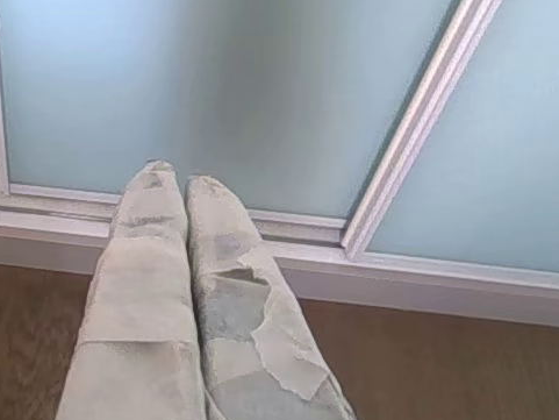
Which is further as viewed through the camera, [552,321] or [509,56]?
[552,321]

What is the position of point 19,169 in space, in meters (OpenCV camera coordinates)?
(-0.293, -0.047, 0.811)

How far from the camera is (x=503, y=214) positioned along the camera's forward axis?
33.57 inches

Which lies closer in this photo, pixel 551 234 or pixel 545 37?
pixel 545 37

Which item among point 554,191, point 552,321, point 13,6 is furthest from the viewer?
point 552,321

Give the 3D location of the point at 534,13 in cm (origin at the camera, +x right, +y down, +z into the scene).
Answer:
(19.4, -15.5, 65.6)

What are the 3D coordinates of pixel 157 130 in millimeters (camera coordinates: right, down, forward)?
(-128, -82, 780)

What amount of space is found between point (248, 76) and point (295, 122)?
0.079 metres

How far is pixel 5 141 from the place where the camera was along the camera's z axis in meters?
0.770

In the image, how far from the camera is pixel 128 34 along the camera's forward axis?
68.6cm

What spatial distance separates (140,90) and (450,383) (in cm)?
49.5

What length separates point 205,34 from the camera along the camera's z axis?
0.694m

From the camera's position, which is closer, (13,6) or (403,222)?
(13,6)

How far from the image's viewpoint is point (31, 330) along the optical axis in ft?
2.689

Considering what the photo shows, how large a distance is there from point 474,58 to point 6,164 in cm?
48.0

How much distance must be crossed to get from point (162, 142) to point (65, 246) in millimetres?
176

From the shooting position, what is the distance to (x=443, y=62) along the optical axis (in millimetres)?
696

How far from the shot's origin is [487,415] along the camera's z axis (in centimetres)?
91.1

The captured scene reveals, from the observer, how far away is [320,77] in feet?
2.429

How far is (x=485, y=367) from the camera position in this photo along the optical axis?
0.949m

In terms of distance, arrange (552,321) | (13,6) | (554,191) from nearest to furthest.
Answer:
(13,6)
(554,191)
(552,321)

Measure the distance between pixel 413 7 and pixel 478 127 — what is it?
13.6 centimetres

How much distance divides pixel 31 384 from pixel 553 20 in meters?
0.601
